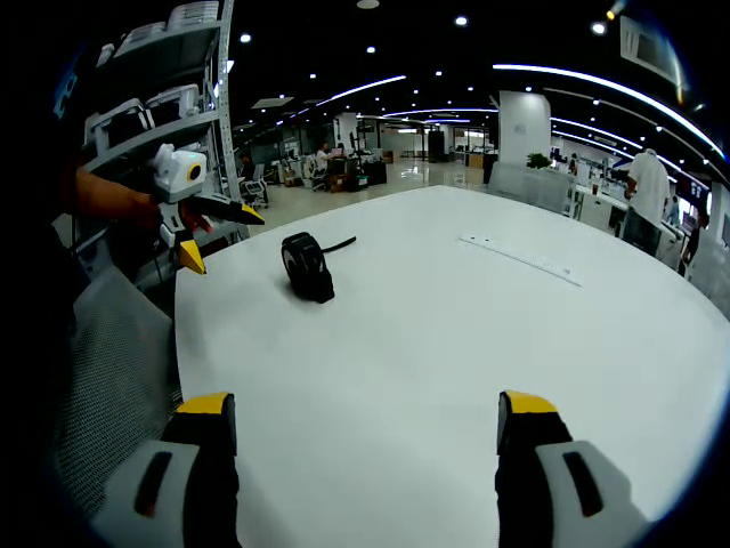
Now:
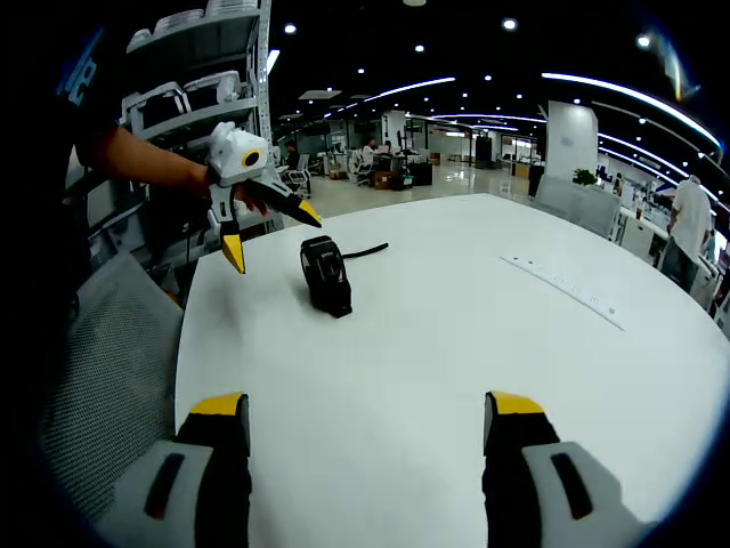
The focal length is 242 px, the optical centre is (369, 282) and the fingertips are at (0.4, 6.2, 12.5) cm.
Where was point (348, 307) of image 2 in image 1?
[332, 292]
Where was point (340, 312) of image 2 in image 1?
[324, 297]
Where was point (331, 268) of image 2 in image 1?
[313, 258]
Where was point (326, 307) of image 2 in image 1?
[310, 295]
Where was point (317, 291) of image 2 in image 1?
[300, 282]
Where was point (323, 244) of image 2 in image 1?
[303, 239]
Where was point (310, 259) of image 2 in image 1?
[293, 253]
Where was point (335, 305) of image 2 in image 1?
[319, 292]
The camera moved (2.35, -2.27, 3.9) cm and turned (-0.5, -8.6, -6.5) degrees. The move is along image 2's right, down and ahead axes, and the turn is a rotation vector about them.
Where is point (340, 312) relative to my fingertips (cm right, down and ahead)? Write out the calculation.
Match in image 1: (324, 297)
Lens distortion: small
With the camera's turn undone = (324, 297) rotated by (0.5, 8.6, 6.5) degrees = (360, 292)
Disparity in x = 360 - 340 = 20 px
Pixels from centre = 360 - 369 = -9 px
Depth = (focal length * move right - pixels from centre * move ahead) / disparity = (242 * 2.35 - (-9) * 3.9) / 20 = (568.7 - (-35.1)) / 20 = 603.8 / 20 = 30.2 cm
Right of the camera = (x - centre x) * depth / focal length = (340 - 369) * 30.2 / 242 = -3.6 cm
Down from the camera = (y - centre y) * depth / focal length = (312 - 282) * 30.2 / 242 = 3.7 cm
Offset = (right, down, depth) - fingertips = (-3.6, 3.7, 30.2) - (0.4, 6.2, 12.5) = (-4.0, -2.5, 17.7) cm
Between the fingers? no
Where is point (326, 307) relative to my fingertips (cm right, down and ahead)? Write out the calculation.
Match in image 1: (310, 295)
Lens distortion: small
With the camera's turn undone = (310, 295) rotated by (0.5, 8.6, 6.5) degrees = (346, 288)
Disparity in x = 346 - 326 = 20 px
Pixels from centre = 346 - 369 = -23 px
Depth = (focal length * move right - pixels from centre * move ahead) / disparity = (242 * 2.35 - (-23) * 3.9) / 20 = (568.7 - (-89.7)) / 20 = 658.4 / 20 = 32.9 cm
Right of the camera = (x - centre x) * depth / focal length = (326 - 369) * 32.9 / 242 = -5.8 cm
Down from the camera = (y - centre y) * depth / focal length = (307 - 282) * 32.9 / 242 = 3.4 cm
Offset = (right, down, depth) - fingertips = (-5.8, 3.4, 32.9) - (0.4, 6.2, 12.5) = (-6.2, -2.8, 20.4) cm
Between the fingers? no
